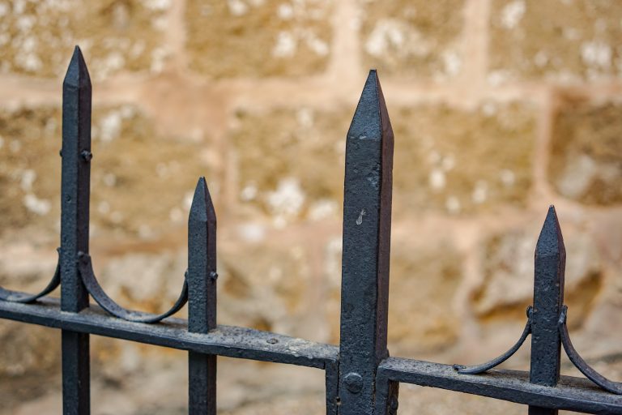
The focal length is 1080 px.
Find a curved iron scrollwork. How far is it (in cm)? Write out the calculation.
Location: (115, 306)
Endpoints: (80, 276), (170, 315)
Apparent size = sqrt((170 - 80)^2 + (315 - 276)^2) = 98 px
Real size: about 6.8 cm
Distance = focal length * real size / apparent size = 1080 * 6.8 / 98 = 74.9 cm
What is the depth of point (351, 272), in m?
0.68
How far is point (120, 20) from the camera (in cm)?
109.0
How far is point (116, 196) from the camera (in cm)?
110.8
